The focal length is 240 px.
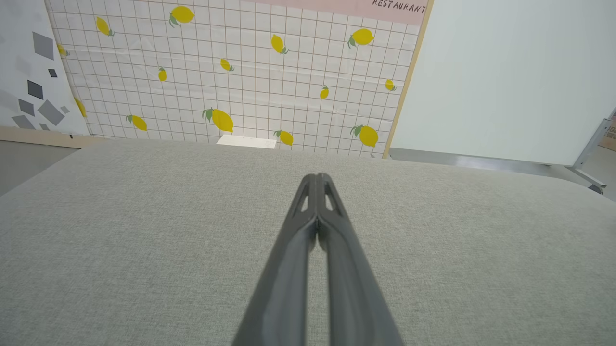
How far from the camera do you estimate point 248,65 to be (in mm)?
804

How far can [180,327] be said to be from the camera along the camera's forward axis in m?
0.17

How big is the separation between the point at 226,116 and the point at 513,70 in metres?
1.20

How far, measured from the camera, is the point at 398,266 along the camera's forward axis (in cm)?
23.8

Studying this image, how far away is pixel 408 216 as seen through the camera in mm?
306

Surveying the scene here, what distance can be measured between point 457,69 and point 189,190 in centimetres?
108.4

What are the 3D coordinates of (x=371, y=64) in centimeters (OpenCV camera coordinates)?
(22.3, -34.2, 80.0)

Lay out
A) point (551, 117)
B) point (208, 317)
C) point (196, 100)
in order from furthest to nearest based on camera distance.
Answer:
1. point (551, 117)
2. point (196, 100)
3. point (208, 317)

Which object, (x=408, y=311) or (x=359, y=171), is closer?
(x=408, y=311)

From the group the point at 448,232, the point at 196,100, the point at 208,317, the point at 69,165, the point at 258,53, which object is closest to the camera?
the point at 208,317

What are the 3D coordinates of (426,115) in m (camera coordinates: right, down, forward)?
(0.536, -0.217, 1.041)

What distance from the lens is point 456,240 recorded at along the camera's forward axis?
276mm

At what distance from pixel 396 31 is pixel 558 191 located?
0.61 metres

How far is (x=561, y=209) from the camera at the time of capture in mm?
364

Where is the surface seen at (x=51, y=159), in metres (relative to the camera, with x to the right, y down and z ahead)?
(-1.053, -0.017, 0.912)

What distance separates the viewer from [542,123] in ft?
3.51

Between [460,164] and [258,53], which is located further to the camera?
[460,164]

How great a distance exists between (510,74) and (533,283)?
3.525ft

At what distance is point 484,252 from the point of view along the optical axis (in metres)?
0.27

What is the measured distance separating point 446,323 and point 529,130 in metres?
1.34

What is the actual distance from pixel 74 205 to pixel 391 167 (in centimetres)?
46.8

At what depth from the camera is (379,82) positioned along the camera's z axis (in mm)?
831

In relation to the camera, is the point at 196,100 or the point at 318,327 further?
the point at 196,100
